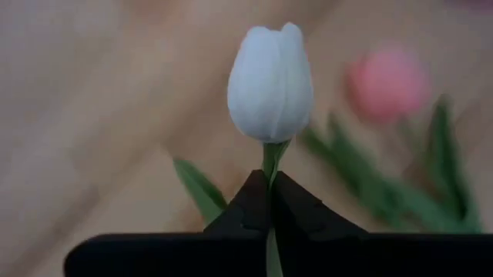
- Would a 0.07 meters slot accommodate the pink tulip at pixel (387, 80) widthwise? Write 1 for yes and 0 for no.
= 1
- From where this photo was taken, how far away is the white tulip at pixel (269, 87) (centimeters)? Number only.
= 9
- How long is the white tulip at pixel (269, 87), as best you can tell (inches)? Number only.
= 2
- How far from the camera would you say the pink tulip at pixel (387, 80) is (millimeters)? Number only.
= 170
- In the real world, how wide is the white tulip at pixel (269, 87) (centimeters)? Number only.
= 3
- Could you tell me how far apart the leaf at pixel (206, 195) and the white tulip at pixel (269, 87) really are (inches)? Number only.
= 4
